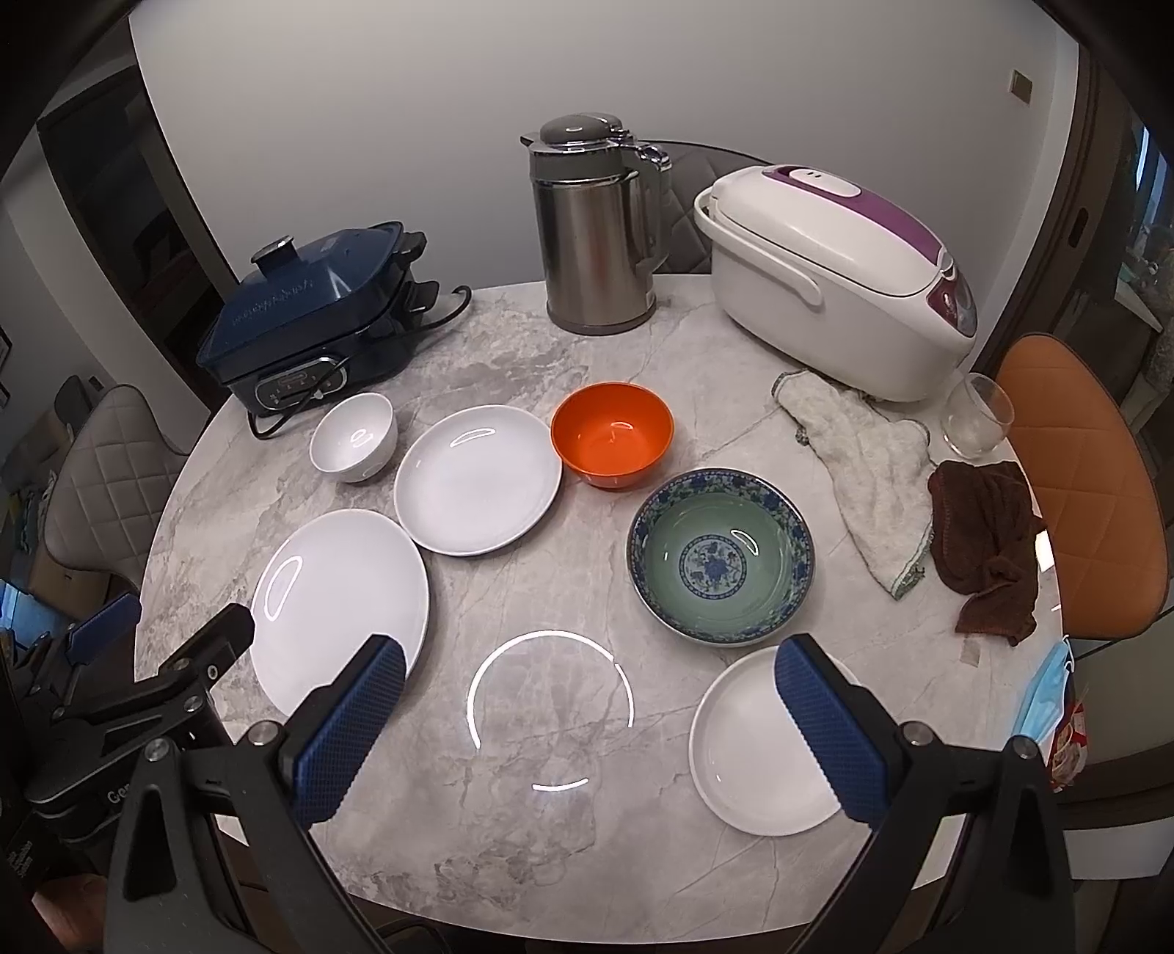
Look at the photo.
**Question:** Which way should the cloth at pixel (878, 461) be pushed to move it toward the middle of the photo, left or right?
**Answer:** left

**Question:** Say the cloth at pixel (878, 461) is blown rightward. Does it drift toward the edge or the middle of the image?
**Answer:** the edge

